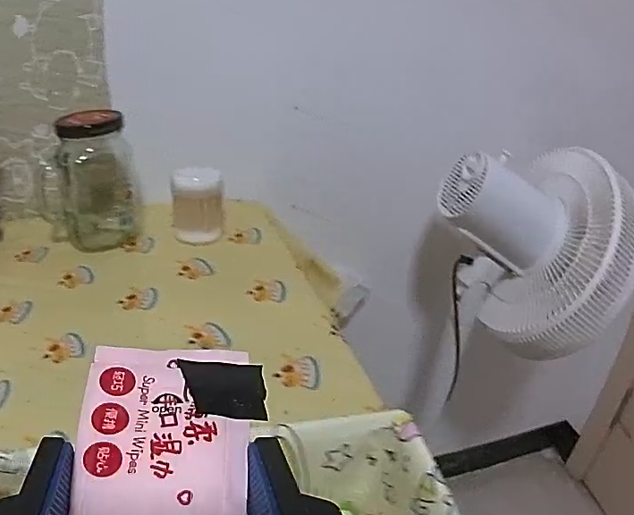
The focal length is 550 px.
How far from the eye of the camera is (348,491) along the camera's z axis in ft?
0.791

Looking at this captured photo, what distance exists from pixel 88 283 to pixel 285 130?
1.064 feet

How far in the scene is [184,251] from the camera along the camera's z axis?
1.832 ft

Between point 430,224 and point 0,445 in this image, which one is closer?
point 0,445

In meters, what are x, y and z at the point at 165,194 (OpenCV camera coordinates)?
(-0.186, -0.080, 0.668)

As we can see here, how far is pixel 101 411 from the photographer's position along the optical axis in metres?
0.114

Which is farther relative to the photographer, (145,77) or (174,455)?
(145,77)

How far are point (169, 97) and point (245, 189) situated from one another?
15.5 cm

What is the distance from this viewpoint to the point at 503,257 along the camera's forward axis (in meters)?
0.674

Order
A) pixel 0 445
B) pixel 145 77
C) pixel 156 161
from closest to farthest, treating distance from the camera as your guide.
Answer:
pixel 0 445, pixel 145 77, pixel 156 161

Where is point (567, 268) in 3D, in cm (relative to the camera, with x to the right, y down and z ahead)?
(31.0, 0.6, 62.6)

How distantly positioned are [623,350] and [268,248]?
0.957 meters

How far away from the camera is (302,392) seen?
386 mm

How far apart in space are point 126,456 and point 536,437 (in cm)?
136.7

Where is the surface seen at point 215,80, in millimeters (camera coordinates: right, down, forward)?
(-111, -211, 628)

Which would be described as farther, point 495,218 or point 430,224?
point 430,224

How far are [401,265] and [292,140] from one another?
0.269m

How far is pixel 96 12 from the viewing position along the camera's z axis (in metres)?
0.543

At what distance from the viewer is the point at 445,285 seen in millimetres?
898

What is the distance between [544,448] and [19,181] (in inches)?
52.60

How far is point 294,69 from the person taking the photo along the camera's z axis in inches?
25.84

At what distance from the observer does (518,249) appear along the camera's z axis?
658 millimetres

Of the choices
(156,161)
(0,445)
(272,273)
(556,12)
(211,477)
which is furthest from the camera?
(556,12)
